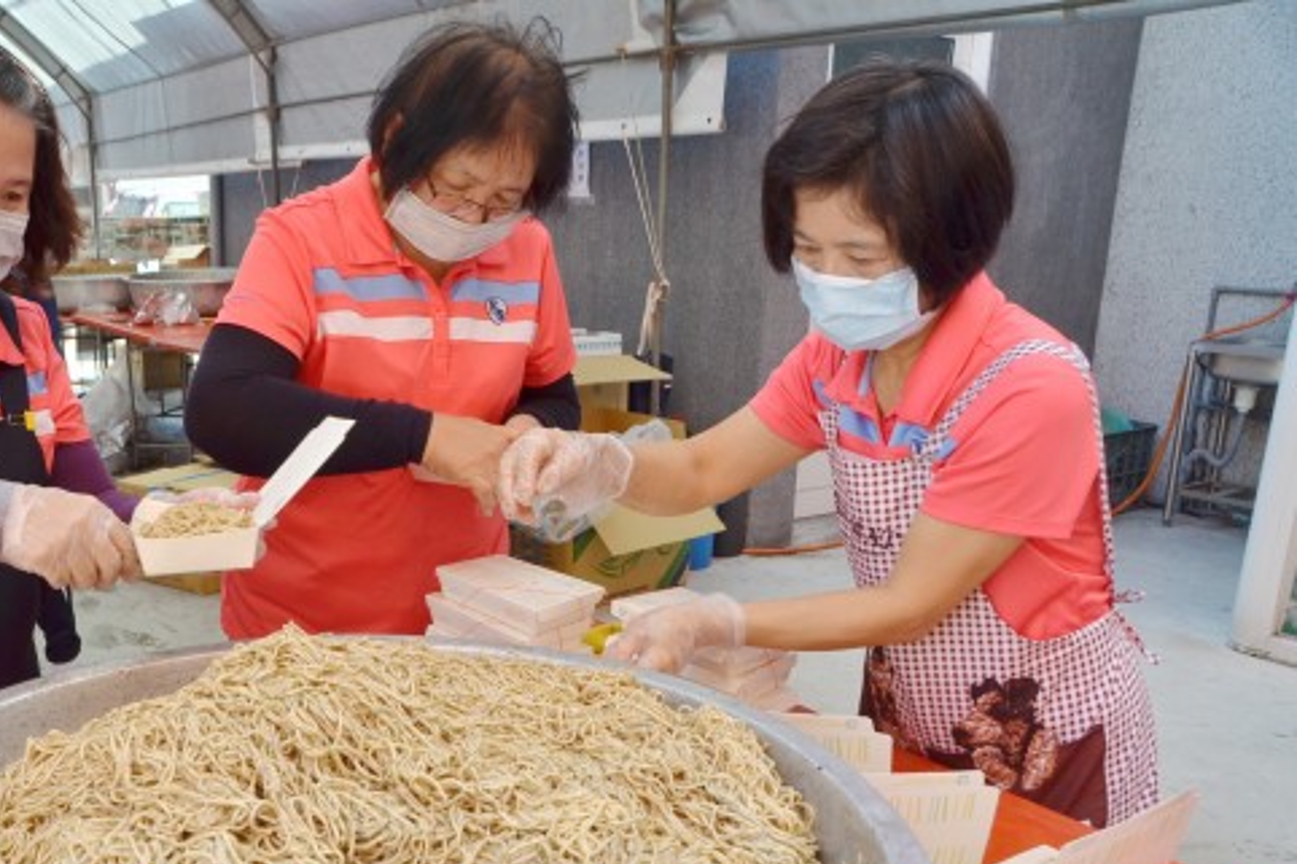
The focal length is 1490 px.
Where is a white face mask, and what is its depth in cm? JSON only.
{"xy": [445, 230], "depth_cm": 182.4}
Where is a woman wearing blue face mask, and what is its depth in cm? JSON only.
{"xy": [910, 461], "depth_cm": 168.4}
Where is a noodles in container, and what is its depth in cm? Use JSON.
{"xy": [221, 523], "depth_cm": 158.4}
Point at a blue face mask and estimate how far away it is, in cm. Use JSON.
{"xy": [862, 308], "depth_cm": 164.4}
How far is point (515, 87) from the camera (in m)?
1.714
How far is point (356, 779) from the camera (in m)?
1.287
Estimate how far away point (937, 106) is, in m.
1.538
